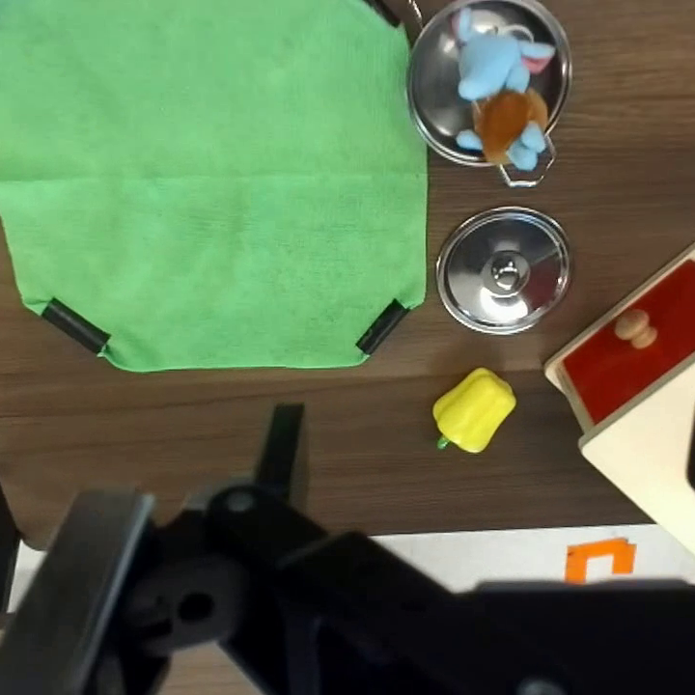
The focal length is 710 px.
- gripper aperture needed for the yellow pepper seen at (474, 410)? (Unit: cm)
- About 5.0cm, judging by the image.
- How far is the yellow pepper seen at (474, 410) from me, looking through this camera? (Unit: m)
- The depth is 0.523m.
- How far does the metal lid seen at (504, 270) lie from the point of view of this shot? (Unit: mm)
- The camera is 508mm from the metal lid seen at (504, 270).
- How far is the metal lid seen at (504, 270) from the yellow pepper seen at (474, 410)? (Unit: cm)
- Roughly 10.5cm.
